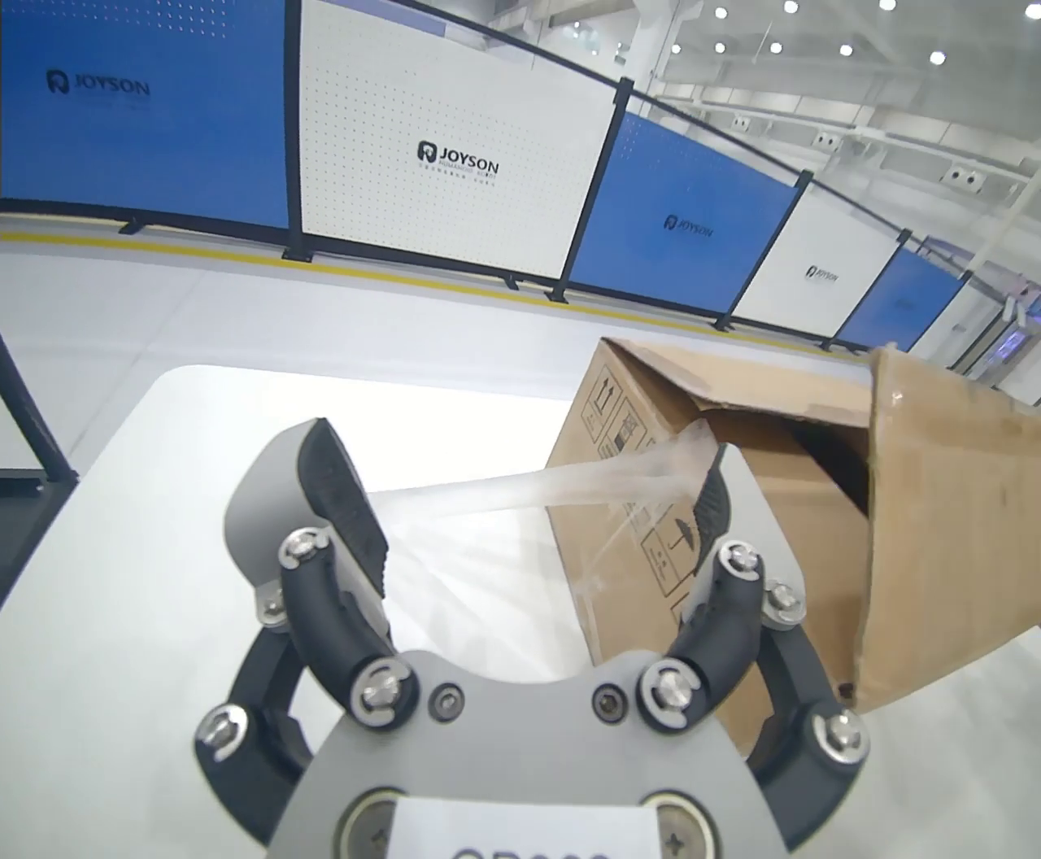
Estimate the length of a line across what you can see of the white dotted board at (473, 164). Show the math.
Actual span ≈ 143.9 cm
Opposite edges: (300, 111), (584, 198)
Apparent span = sqrt((584 - 300)^2 + (198 - 111)^2) = 297 px
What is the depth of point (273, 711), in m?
0.070
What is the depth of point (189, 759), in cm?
17.9
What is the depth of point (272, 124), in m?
1.587
